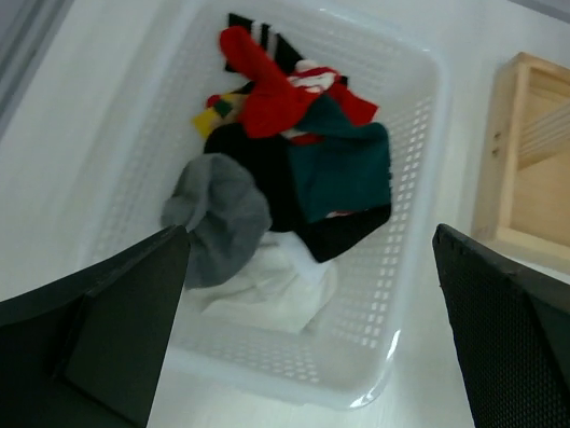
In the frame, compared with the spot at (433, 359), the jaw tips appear higher.
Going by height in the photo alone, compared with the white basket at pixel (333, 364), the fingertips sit higher.
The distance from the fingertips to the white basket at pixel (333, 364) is 10.3 in.
